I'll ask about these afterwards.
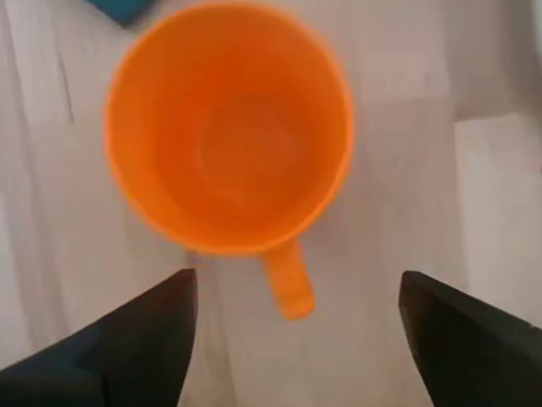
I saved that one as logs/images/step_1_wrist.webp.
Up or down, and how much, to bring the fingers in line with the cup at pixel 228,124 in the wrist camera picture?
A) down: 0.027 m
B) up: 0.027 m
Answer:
B
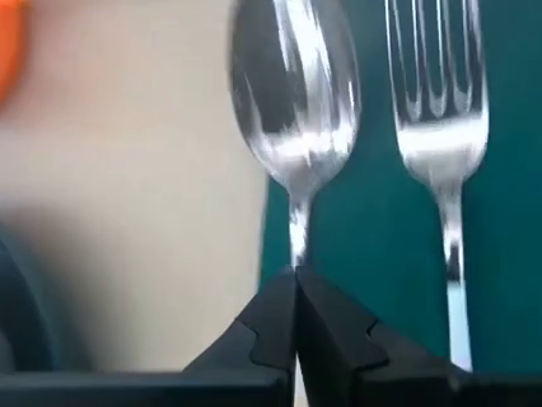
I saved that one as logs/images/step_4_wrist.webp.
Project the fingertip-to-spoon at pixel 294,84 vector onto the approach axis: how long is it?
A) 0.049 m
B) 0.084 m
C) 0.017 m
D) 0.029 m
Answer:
D
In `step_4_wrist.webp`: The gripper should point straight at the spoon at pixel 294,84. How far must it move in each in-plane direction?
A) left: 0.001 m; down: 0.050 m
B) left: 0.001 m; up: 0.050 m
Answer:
B
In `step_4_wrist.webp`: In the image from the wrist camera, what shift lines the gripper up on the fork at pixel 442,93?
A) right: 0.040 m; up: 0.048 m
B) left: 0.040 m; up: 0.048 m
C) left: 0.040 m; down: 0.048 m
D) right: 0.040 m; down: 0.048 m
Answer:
A
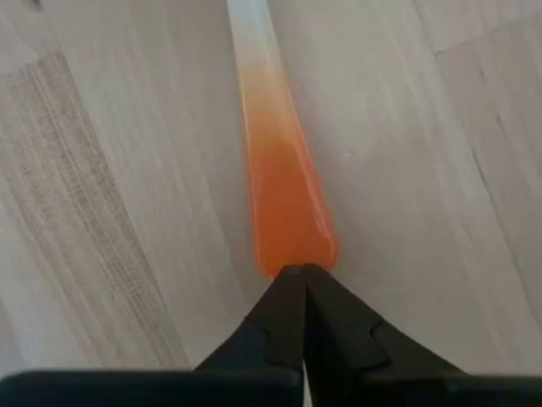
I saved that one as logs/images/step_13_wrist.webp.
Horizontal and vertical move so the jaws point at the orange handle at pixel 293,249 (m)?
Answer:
left: 0.003 m; up: 0.014 m
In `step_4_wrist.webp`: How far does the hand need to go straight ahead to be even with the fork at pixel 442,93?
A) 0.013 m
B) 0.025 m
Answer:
B
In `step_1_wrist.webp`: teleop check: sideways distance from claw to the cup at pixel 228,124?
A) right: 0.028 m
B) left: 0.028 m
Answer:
B
